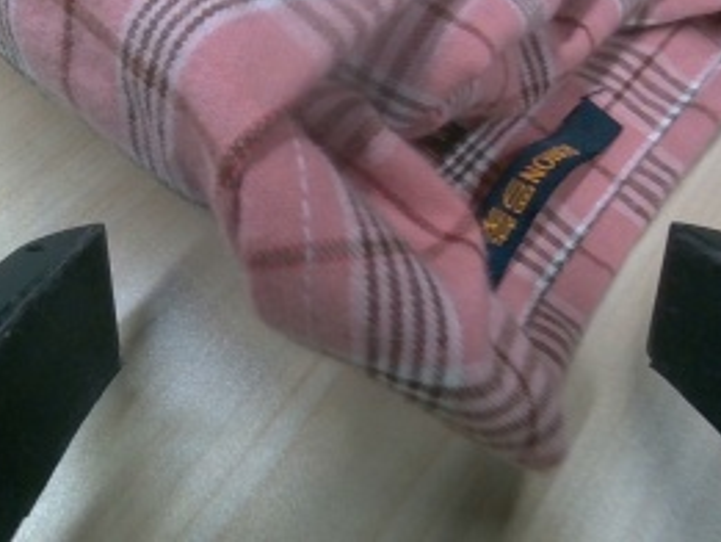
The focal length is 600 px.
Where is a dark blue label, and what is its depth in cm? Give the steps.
Position in the image: (559, 153)
Opposite edges: (509, 166), (547, 197)
Apparent size = sqrt((547 - 509)^2 + (197 - 166)^2) = 49 px
Physical size: about 1.0 cm
Distance = focal length * physical size / apparent size = 600 * 1.0 / 49 = 12.2 cm
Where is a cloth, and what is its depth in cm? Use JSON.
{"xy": [321, 37], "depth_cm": 6.1}
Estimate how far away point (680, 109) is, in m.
0.136
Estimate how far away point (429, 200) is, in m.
0.070
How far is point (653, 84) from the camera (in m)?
0.138
